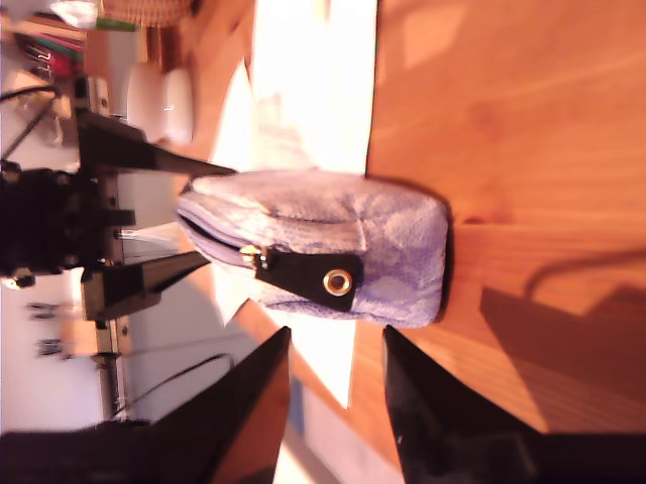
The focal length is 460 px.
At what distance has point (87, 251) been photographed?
0.881ft

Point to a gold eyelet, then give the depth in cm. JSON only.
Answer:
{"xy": [329, 282], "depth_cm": 16.2}

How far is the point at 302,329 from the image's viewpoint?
1.193ft

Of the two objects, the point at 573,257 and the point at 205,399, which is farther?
the point at 573,257

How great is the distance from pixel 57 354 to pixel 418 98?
2.126m

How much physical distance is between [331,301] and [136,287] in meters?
0.154

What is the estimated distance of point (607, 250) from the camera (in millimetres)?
133

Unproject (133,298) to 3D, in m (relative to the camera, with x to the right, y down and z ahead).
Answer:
(-0.114, 0.032, 0.266)

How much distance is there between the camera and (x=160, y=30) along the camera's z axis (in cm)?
81.5

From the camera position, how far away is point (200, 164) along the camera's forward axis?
0.270 metres

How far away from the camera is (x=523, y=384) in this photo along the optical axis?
16.4 cm

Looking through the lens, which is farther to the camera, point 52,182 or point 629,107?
point 52,182

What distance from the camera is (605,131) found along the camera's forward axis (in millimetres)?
131

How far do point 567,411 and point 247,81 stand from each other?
407mm

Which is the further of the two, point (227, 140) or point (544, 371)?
point (227, 140)

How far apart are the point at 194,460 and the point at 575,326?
0.409 ft

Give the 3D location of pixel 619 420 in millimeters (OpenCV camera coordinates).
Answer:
(84, 51, 132)

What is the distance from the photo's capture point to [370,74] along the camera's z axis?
0.245m
